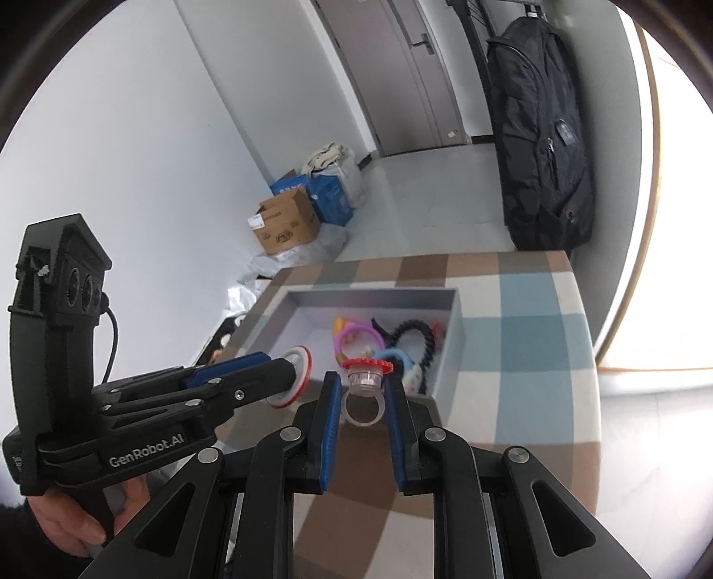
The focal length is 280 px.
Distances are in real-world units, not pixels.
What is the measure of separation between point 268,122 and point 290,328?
1.513 metres

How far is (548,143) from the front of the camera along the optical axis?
274 millimetres

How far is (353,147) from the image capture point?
6.797 ft

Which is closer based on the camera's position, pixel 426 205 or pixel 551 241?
pixel 551 241

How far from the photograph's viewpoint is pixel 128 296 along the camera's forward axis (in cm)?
72.5

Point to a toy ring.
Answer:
[363, 392]

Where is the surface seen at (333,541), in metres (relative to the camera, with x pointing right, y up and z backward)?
(-0.022, -0.172, -0.150)

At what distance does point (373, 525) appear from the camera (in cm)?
15.3

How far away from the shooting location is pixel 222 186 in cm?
104.8

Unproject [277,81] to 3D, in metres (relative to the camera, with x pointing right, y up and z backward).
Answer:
(-0.542, 1.434, -1.218)

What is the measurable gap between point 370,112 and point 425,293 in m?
2.542

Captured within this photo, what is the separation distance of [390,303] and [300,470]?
0.193 m

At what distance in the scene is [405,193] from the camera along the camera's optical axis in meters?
1.562

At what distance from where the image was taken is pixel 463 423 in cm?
18.9

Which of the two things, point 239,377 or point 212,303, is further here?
point 212,303

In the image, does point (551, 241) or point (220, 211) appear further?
point (220, 211)

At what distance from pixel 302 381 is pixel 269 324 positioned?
0.446ft

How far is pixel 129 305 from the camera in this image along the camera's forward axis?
0.733 m
